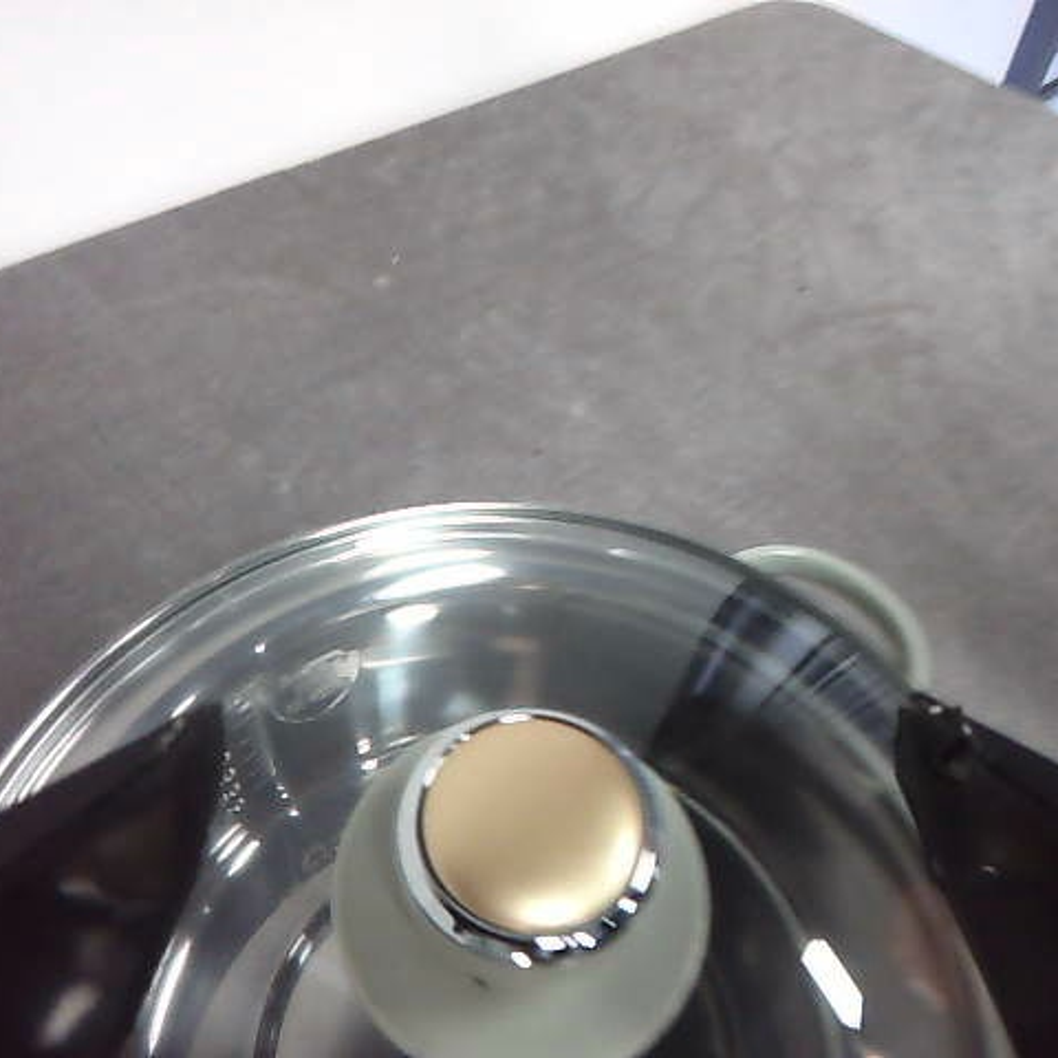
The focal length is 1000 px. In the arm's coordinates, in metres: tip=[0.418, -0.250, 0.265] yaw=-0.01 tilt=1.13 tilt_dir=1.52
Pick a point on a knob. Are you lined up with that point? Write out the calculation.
Knob: at (530, 825)
Spot straight below the gripper: (545, 896)
Offset right in the image ~ -0.003 m
Offset up in the image ~ 0.012 m
Image right, in the arm's axes = (cos(yaw), sin(yaw)) = (cos(-0.01), sin(-0.01)) = (1.000, -0.010)
Image up, in the arm's axes = (-sin(yaw), cos(yaw)) = (0.010, 1.000)
Move = offset right * image right + offset up * image up = -0.003 * (1.000, -0.010) + 0.012 * (0.010, 1.000) = (-0.003, 0.012) m
Goal = tip + move = (0.418, -0.250) + (-0.003, 0.012) = (0.415, -0.238) m
Length of the move = sqrt((-0.003)**2 + 0.012**2) = 0.012 m
Lined up (within 0.02 m)? 0.012 < 0.02, so yes
